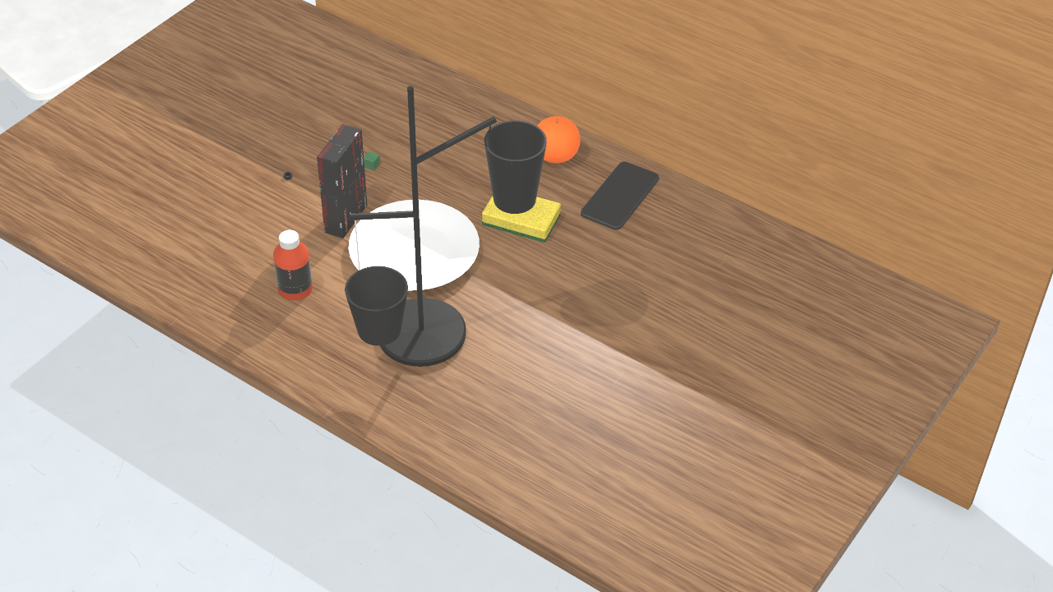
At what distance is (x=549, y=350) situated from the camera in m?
2.477

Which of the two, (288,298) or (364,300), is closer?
(364,300)

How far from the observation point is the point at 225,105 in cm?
287.0

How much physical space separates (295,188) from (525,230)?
399 millimetres

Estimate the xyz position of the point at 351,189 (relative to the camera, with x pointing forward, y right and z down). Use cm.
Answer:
(261.2, -28.0, -17.0)

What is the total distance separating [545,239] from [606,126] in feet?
1.837

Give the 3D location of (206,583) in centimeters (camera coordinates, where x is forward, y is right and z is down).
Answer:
(303.3, -59.4, 53.4)

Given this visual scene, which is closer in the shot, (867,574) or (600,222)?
(600,222)

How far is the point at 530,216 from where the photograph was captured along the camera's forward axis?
8.673ft

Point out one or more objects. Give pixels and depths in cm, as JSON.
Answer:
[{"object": "bottle", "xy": [292, 267], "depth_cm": 249.0}, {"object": "sponge", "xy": [526, 222], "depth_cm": 263.4}]

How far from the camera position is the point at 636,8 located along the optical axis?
114.29 inches

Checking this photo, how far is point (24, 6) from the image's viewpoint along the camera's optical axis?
3501 millimetres

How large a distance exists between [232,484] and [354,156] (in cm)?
90.1

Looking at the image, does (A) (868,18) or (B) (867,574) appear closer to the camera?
(A) (868,18)

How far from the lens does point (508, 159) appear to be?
87.05 inches

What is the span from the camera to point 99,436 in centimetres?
327.2

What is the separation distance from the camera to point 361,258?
258.9 cm

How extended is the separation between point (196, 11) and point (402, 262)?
2.584ft
